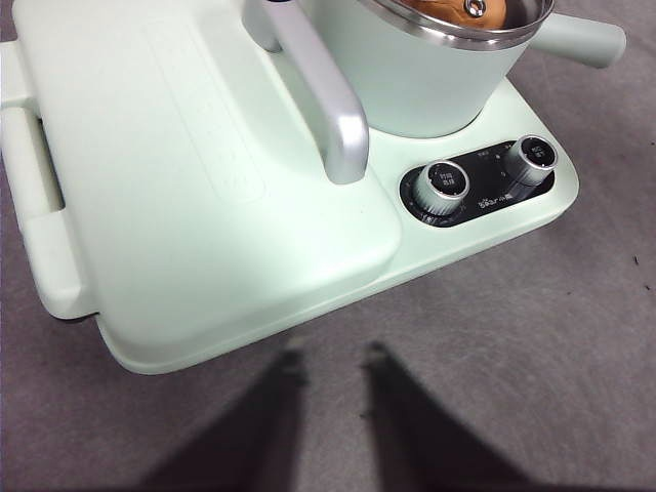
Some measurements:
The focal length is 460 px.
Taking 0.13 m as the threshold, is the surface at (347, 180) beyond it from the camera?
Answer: yep
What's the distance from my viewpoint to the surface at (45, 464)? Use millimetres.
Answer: About 252 mm from the camera.
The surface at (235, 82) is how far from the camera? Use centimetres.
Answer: Estimated at 29.1 cm.
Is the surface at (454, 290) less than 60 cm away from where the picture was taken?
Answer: yep
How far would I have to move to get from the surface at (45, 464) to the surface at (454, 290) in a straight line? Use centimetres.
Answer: ~28.4 cm
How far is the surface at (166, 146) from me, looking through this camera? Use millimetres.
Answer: Close to 259 mm.
